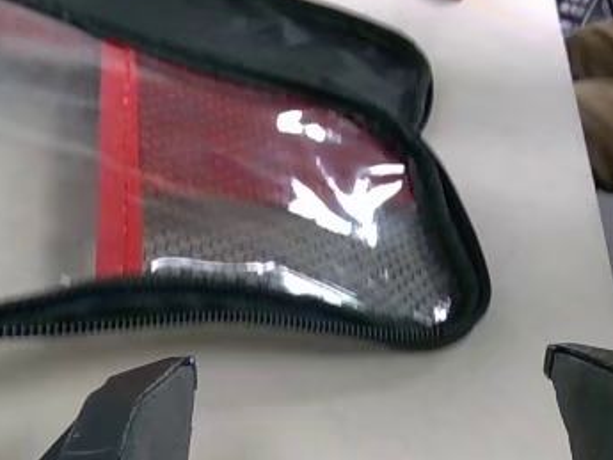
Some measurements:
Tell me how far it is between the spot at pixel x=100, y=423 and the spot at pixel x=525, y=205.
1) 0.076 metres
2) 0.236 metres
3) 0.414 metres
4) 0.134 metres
2)

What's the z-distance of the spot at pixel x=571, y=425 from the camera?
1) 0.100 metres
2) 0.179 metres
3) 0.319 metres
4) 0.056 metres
1)

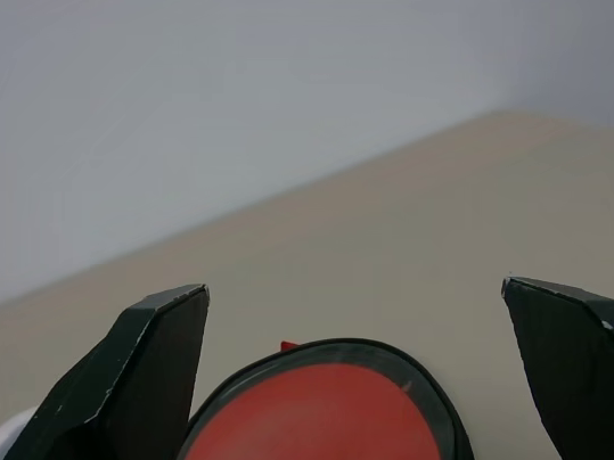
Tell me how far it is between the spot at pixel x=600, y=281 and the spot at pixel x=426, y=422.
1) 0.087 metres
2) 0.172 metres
2)

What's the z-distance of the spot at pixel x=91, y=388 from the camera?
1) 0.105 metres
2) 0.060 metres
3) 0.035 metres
2)

